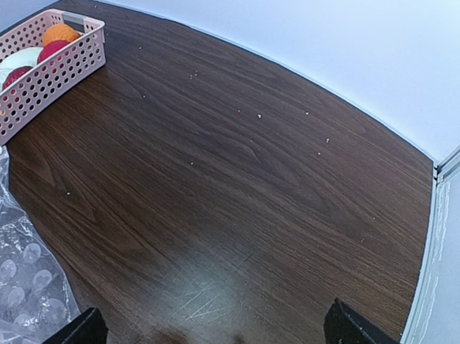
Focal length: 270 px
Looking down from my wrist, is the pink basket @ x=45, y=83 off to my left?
yes
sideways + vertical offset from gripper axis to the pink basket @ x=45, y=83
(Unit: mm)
258 to the left and 88 up
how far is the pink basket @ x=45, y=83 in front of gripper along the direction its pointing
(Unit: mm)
306
